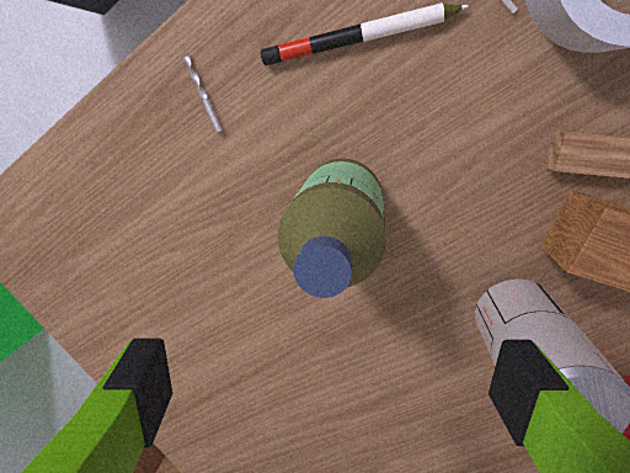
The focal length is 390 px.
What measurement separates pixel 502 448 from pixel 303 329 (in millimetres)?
244

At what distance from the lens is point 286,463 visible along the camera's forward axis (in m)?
0.46

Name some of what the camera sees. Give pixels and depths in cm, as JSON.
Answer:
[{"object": "marker", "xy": [359, 32], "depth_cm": 28.1}, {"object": "cube", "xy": [592, 240], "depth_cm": 27.1}, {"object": "bottle", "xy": [334, 228], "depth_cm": 21.6}, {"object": "block", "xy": [590, 154], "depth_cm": 28.5}, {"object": "can", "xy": [556, 338], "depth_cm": 25.8}]

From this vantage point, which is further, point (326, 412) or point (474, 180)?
point (326, 412)

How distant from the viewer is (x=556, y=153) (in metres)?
0.29

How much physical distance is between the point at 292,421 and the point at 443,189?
298 millimetres

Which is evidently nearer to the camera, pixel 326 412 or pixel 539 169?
pixel 539 169

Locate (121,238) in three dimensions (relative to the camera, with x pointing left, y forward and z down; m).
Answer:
(0.188, 0.382, 0.002)

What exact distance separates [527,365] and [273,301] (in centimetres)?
28.8

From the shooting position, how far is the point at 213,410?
44.6 cm

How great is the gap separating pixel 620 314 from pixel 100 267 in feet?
1.59

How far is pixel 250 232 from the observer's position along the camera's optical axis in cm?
36.1

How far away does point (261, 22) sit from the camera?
0.977ft

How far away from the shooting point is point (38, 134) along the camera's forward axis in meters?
1.06

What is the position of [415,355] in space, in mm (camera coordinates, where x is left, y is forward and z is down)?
(-98, 383, 115)

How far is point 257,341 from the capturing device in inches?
15.88

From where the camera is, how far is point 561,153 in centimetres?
28.7

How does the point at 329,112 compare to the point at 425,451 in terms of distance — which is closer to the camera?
the point at 329,112
